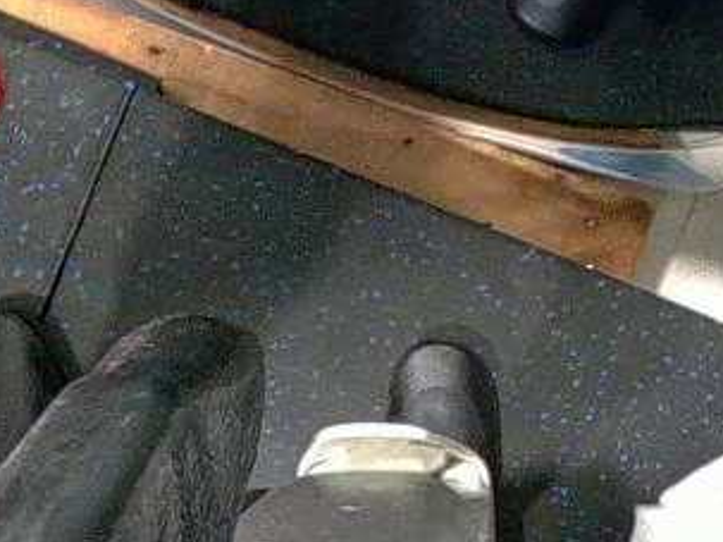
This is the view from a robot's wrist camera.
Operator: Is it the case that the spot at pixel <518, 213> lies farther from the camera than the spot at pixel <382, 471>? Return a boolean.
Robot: true
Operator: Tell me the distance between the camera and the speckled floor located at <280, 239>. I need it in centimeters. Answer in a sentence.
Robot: It's roughly 63.5 cm from the lens.
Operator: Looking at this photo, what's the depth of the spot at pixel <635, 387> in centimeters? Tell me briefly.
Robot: 62.0 cm or so.
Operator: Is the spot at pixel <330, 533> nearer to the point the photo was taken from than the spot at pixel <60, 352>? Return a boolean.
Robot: true
